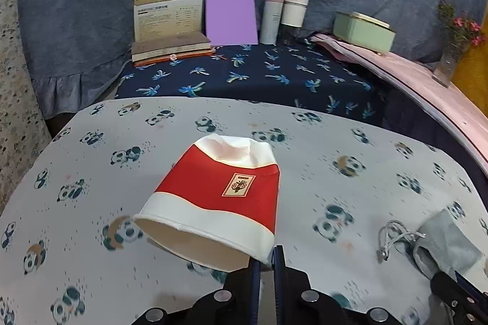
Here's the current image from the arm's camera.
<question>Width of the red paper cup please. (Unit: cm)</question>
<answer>roughly 7.0 cm</answer>
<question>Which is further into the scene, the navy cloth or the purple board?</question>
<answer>the purple board</answer>
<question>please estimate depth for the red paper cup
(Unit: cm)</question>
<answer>roughly 11.5 cm</answer>
